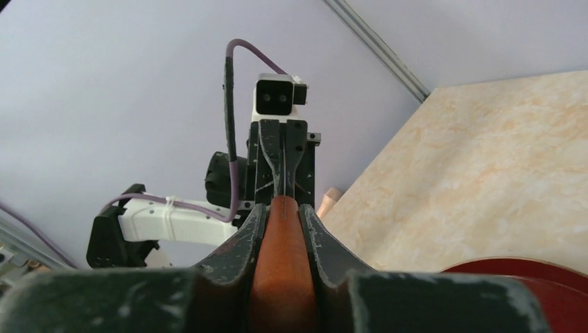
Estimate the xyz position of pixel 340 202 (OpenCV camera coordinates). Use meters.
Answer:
(0.126, 0.094, 0.828)

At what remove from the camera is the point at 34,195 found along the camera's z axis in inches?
30.19

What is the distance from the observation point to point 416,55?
778 millimetres

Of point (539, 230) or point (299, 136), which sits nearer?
point (299, 136)

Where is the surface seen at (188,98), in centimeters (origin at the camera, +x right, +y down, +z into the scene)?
(-28.1, -18.4, 79.1)

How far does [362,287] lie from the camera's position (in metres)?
0.035

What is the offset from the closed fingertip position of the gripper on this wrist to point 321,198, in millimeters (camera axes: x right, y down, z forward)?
(86, 71, 760)

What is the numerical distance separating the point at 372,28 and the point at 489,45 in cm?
32.6

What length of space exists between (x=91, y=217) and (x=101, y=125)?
25.1 centimetres

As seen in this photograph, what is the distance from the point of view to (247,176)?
318 mm

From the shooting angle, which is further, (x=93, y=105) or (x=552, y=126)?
(x=93, y=105)

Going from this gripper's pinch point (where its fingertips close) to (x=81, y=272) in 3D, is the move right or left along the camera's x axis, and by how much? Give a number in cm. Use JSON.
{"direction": "left", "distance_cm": 2.0}

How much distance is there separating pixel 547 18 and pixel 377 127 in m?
0.479

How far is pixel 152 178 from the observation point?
810 millimetres

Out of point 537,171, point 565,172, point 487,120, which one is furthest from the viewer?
point 487,120

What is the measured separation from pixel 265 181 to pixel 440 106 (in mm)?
619

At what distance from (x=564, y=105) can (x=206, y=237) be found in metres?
0.576

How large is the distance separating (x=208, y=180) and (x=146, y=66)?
1.753 feet

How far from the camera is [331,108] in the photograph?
86.3cm

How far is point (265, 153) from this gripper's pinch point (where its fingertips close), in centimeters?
14.0

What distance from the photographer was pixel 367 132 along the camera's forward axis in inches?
35.23

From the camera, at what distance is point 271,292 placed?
0.066 metres

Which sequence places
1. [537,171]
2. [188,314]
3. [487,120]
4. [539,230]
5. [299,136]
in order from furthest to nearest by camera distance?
[487,120], [537,171], [539,230], [299,136], [188,314]

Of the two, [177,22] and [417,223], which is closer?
[417,223]

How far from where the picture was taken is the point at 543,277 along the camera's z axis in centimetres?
31.7

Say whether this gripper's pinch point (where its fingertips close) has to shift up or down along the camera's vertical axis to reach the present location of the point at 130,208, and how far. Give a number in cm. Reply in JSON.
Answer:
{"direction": "down", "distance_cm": 3.8}

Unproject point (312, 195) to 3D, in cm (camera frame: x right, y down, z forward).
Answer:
(1.8, 2.7, 30.8)
